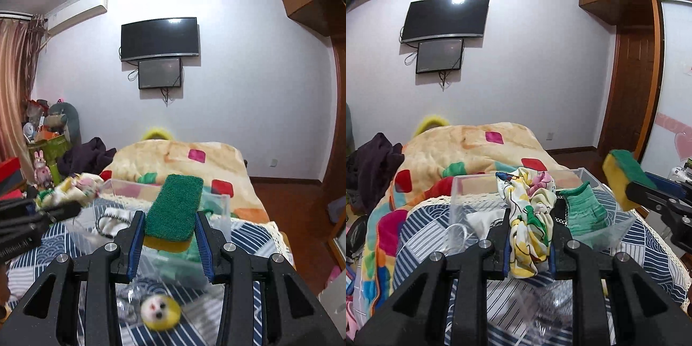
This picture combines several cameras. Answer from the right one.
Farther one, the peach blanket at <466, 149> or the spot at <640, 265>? peach blanket at <466, 149>
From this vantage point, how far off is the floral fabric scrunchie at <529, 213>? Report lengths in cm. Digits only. 10.4
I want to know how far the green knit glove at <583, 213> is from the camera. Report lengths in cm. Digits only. 23.3
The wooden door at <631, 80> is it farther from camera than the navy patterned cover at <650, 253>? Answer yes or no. yes
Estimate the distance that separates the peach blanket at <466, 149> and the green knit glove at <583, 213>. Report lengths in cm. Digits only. 55.1
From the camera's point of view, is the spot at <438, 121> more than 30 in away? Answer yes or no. yes
